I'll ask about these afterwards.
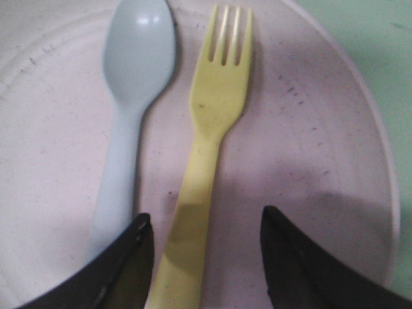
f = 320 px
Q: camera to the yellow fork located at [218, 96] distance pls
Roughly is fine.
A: roughly 140 mm
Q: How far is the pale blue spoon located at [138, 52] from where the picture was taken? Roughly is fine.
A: roughly 148 mm
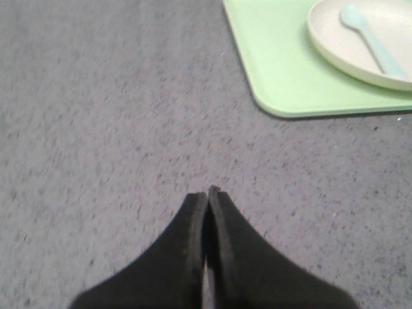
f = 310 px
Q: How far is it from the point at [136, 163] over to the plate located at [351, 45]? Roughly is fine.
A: roughly 321 mm
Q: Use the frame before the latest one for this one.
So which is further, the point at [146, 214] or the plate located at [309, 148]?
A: the plate located at [309, 148]
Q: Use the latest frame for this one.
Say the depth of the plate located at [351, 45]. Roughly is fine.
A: roughly 414 mm
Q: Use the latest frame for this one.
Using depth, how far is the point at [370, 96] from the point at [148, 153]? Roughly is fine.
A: roughly 247 mm
